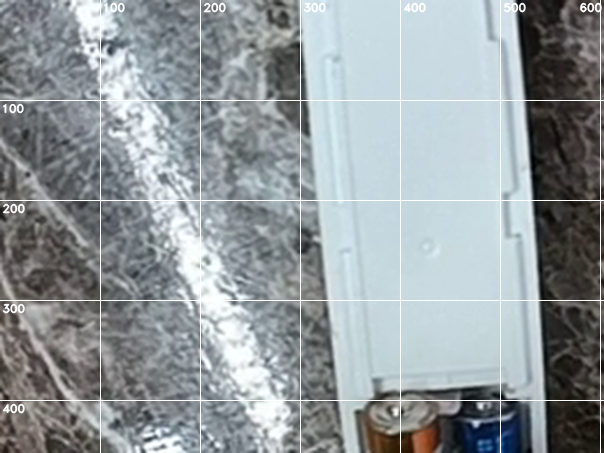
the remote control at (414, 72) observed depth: 10.1 centimeters
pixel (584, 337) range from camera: 12.6 centimeters
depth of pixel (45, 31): 13.5 centimeters
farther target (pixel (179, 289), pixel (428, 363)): Pixel (179, 289)
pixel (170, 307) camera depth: 13.8 centimeters
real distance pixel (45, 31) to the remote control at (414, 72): 7.1 centimeters
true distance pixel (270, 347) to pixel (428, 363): 3.6 centimeters
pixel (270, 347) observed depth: 13.6 centimeters
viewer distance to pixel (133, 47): 13.2 centimeters
